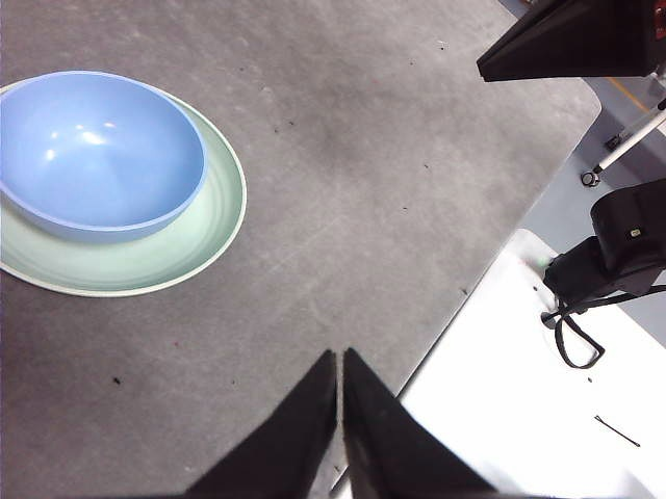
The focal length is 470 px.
Question: How far back from the lens is the point at (x=113, y=290) (metres)? A rough figure will do.
Answer: 0.32m

Question: How do the point at (x=153, y=238) and the point at (x=415, y=307) compare, which is closer to the camera?
Answer: The point at (x=153, y=238)

Question: Say whether the point at (x=276, y=200) is located less than 0.24m from the camera that shot this.
Answer: No

Question: What's the camera's distance to the point at (x=300, y=16) (metres)? A rough figure will do.
Answer: 0.60m

Question: Checking: how far is the point at (x=389, y=462) from my camera right now (metres)? A rough figure will do.
Answer: 0.07m

Question: If I'm looking through this camera, how far away is the point at (x=171, y=35) (metres)? A rough figure will do.
Answer: 0.48m

Question: Quick check: how far is the point at (x=300, y=16) from the point at (x=276, y=200) (metres)? A rough figure will do.
Answer: 0.30m

